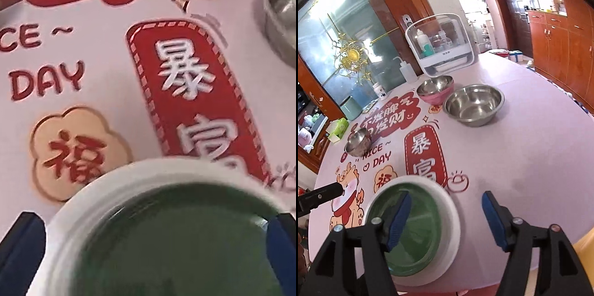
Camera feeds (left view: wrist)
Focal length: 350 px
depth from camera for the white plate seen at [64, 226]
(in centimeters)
approximately 23.5 centimeters

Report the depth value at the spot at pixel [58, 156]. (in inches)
approximately 10.8 inches

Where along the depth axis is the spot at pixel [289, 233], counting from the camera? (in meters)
approximately 0.102 meters

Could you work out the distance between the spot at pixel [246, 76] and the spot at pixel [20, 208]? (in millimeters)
approximately 248 millimeters

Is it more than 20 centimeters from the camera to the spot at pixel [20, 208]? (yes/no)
yes

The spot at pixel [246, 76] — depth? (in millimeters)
approximately 339 millimeters

